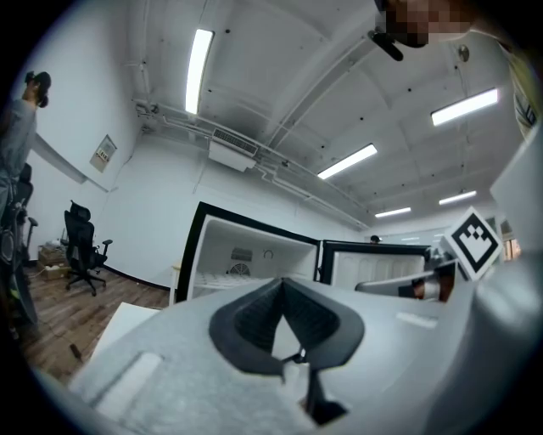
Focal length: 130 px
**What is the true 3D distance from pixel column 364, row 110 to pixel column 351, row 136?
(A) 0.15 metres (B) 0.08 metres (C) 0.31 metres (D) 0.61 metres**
D

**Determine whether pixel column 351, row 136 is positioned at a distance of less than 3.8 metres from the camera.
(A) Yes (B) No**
A

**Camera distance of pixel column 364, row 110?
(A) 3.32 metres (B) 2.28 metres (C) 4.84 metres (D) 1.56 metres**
D

